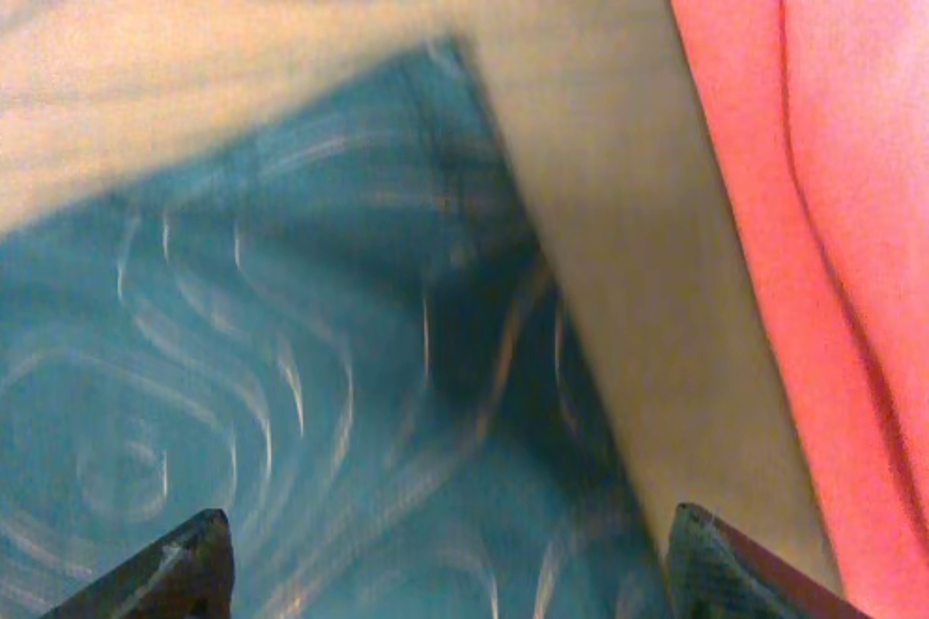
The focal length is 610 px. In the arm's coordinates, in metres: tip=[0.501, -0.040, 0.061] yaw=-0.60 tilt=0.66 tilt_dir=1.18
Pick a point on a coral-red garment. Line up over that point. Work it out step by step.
Coral-red garment: at (875, 103)
Where the gripper would land: (484, 521)
Gap right in the picture ≈ 0.101 m
Gap up in the picture ≈ 0.104 m
Picture right, in the arm's axes = (cos(yaw), sin(yaw)) = (cos(-0.60), sin(-0.60)) = (0.825, -0.565)
Picture up, in the arm's axes = (-sin(yaw), cos(yaw)) = (0.565, 0.825)
Move = gap right × picture right + gap up × picture up = 0.101 × (0.825, -0.565) + 0.104 × (0.565, 0.825) = (0.142, 0.029) m
New position = tip + move = (0.501, -0.040) + (0.142, 0.029) = (0.643, -0.011) m
Distance to move = √(0.142² + 0.029²) = 0.145 m
Lined up already (within 0.02 m)? 0.145 ≥ 0.02, so no
